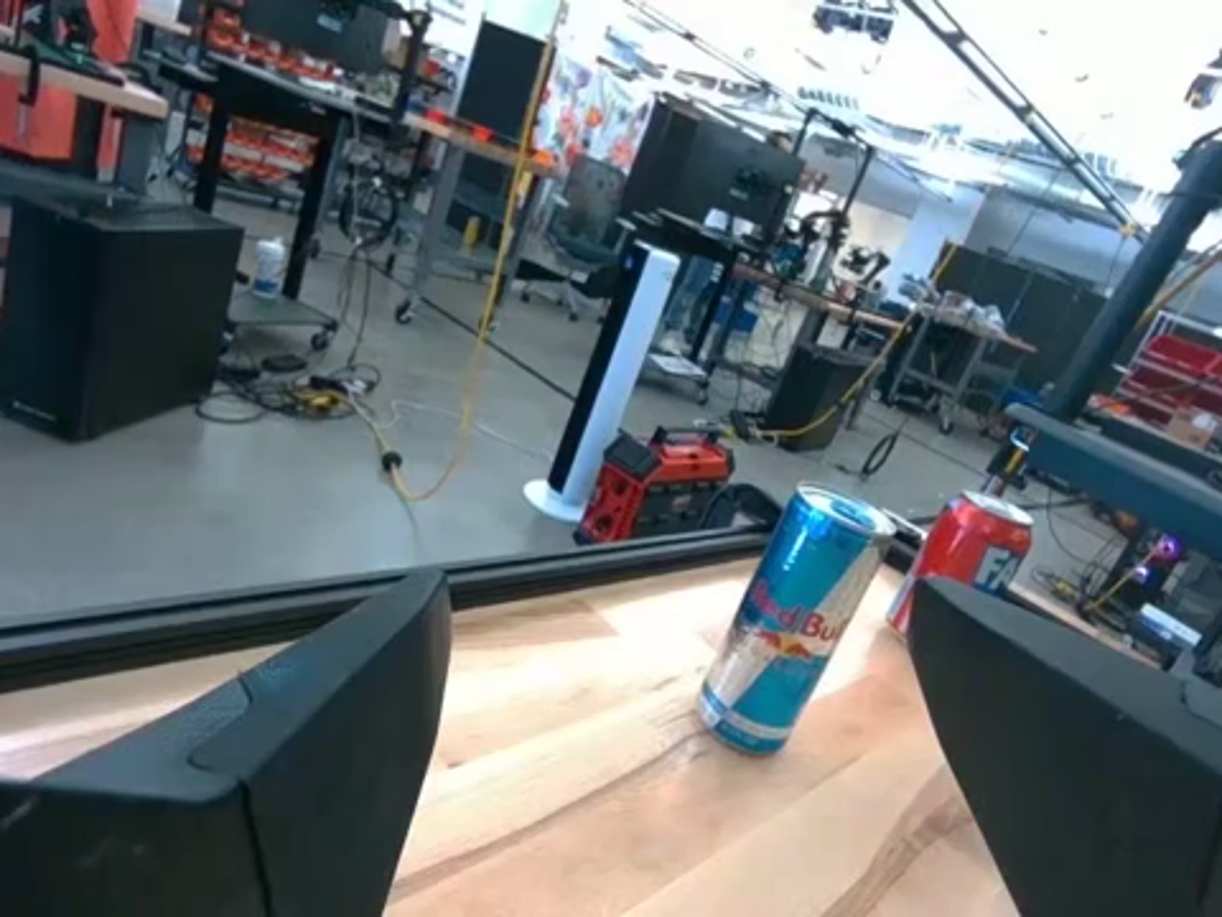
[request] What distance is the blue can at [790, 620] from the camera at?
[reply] around 39.2 centimeters
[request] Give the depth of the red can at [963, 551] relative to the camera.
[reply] around 57.9 centimeters
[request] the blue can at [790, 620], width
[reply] around 5.1 centimeters
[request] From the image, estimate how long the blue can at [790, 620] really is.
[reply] around 13.6 centimeters
